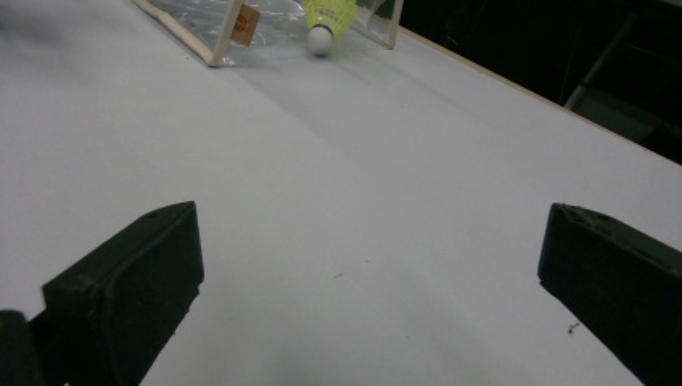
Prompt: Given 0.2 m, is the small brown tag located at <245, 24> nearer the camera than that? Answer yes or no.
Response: no

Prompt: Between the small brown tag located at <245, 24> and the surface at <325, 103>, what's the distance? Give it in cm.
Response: 9.8

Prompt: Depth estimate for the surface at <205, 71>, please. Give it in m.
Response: 0.303

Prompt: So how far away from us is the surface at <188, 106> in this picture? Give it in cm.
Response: 25.8

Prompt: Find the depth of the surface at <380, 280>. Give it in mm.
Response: 176

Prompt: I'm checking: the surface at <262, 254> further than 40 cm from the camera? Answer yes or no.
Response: no

